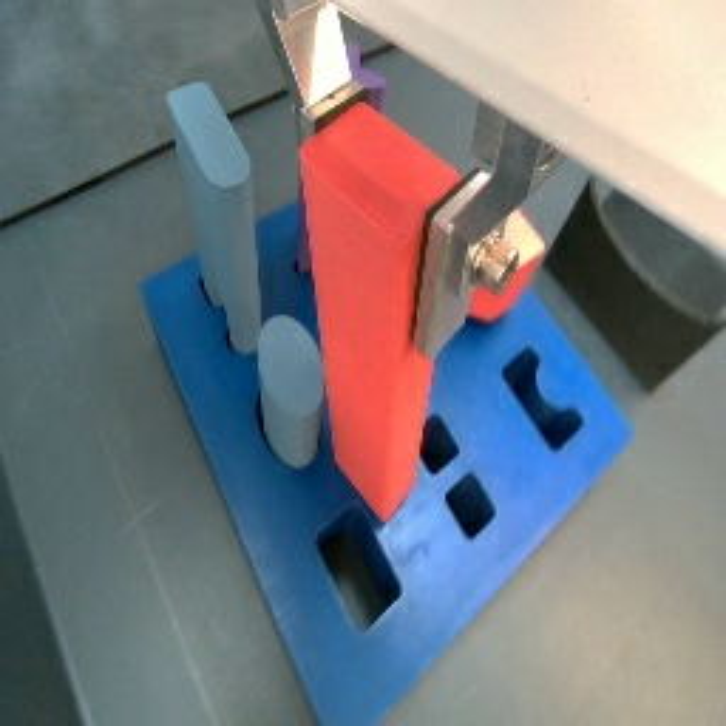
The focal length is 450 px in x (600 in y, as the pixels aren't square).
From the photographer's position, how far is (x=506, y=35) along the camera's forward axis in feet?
0.23

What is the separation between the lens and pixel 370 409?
0.17m

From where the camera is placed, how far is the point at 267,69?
0.42m

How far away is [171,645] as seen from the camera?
247 millimetres

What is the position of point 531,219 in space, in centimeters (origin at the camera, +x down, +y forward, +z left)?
(-10.4, 41.7, -16.7)

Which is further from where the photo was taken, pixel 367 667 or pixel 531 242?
pixel 531 242

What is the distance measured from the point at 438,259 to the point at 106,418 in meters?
0.26

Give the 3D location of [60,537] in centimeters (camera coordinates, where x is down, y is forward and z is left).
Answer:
(7.6, 26.1, 17.4)

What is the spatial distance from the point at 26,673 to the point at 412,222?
0.25 metres

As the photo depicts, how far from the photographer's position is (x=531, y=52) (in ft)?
0.22

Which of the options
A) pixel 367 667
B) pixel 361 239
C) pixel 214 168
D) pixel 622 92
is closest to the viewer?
pixel 622 92

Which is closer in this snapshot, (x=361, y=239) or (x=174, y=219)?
(x=361, y=239)

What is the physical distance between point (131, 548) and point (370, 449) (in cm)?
16.6

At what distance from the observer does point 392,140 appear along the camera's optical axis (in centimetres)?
12.3

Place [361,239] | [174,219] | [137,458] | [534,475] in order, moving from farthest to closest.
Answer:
[174,219] > [137,458] > [534,475] > [361,239]

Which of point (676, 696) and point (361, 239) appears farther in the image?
point (676, 696)

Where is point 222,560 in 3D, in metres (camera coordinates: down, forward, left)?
(0.088, 0.268, 0.080)

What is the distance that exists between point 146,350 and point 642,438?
37.5cm

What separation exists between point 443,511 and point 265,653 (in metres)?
0.12

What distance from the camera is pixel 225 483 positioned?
9.30 inches

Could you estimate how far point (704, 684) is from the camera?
27.6 centimetres

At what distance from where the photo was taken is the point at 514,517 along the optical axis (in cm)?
25.0

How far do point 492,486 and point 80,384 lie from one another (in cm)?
27.2
